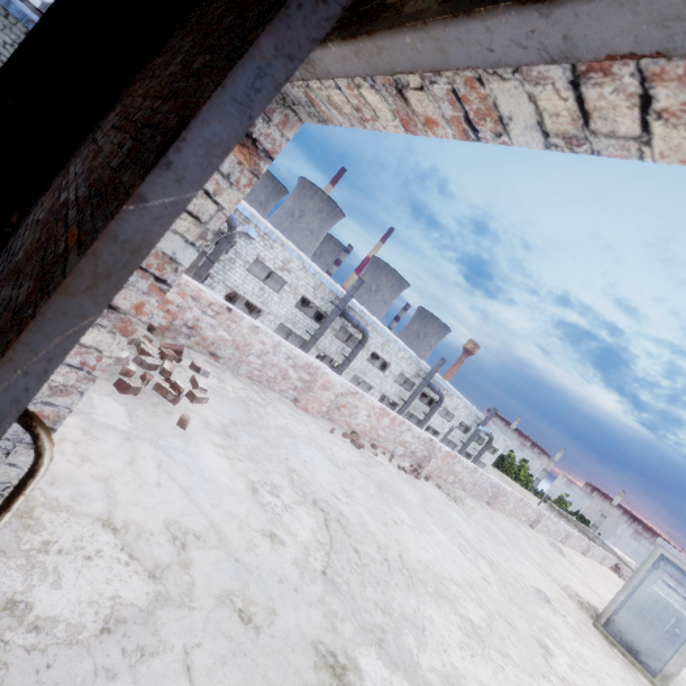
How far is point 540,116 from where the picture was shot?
0.74m

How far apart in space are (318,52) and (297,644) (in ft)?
9.76

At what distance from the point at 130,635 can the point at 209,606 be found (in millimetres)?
511

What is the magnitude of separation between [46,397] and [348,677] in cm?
240

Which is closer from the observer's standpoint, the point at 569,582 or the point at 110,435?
the point at 110,435

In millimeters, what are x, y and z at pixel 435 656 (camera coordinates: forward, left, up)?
(3535, -772, -2602)

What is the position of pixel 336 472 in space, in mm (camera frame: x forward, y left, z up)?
(5796, 89, -1770)

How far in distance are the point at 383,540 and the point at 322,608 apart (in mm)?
2001

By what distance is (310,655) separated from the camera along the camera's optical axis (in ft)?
8.42

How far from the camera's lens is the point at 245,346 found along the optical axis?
6.41 meters

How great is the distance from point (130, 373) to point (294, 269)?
24971 mm

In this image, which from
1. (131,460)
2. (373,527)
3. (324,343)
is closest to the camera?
(131,460)

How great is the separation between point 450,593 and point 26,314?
200 inches

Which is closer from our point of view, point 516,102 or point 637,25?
point 637,25

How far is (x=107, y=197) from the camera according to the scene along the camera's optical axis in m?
1.81

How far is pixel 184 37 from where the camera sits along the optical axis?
3086 millimetres

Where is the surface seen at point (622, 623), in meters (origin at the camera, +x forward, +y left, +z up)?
(8.59, -5.71, -5.72)

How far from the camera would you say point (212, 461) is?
3.71 meters

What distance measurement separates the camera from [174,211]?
48cm

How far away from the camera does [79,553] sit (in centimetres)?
208

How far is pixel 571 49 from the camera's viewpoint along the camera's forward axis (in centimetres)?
55

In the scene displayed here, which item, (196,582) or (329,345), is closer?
(196,582)

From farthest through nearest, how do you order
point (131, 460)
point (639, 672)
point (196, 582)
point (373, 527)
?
point (639, 672), point (373, 527), point (131, 460), point (196, 582)
